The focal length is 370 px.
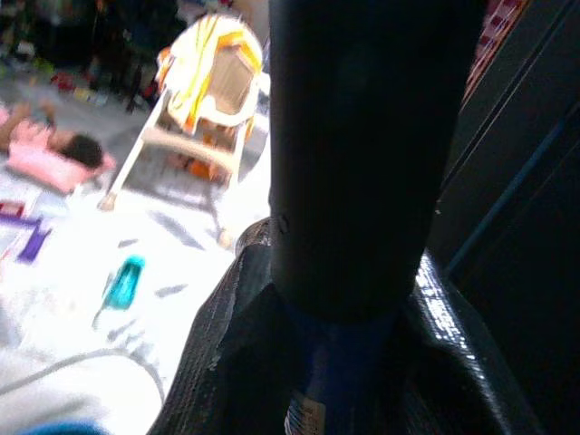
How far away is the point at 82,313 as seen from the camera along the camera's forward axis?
3.427ft

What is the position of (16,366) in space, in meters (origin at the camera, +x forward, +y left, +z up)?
(0.869, 0.646, -0.362)

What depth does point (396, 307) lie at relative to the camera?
61 millimetres

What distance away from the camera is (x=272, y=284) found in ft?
0.210

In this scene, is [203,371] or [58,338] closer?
[203,371]

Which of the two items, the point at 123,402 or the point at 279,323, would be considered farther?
the point at 123,402

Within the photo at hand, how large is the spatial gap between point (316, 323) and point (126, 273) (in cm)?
125.5

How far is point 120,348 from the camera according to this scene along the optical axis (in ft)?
3.287

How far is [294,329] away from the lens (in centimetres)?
6.3

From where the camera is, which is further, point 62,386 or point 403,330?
point 62,386

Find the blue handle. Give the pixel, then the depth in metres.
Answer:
(335, 381), 0.065 metres

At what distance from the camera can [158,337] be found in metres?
1.076

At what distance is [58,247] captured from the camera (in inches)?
47.36

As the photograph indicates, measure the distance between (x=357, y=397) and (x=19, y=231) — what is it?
1.431 m

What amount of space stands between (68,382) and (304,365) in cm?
105.0

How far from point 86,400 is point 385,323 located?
1.038 m

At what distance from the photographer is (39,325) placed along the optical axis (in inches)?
38.00

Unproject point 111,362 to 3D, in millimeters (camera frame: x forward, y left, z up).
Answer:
(963, 468, -391)
